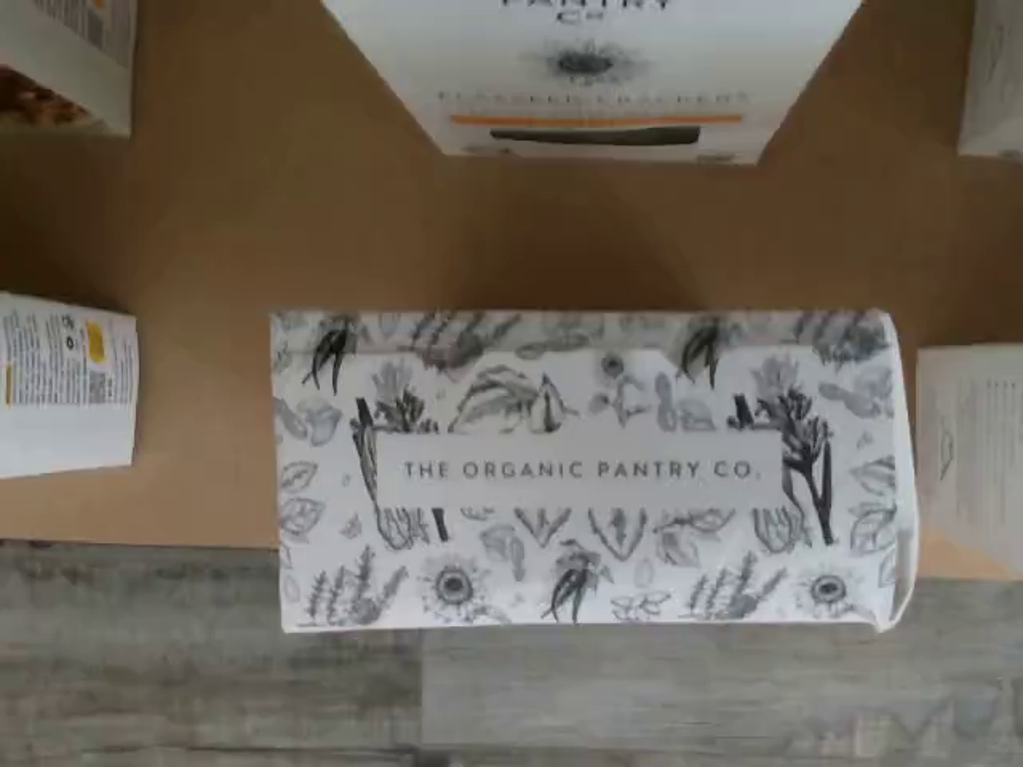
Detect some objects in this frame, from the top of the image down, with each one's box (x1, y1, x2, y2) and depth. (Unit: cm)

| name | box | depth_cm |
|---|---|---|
| white box | [324, 0, 860, 163] | 27.0 |
| white box | [0, 0, 136, 136] | 33.6 |
| white box | [0, 292, 139, 478] | 32.6 |
| white patterned box | [272, 312, 919, 631] | 18.5 |

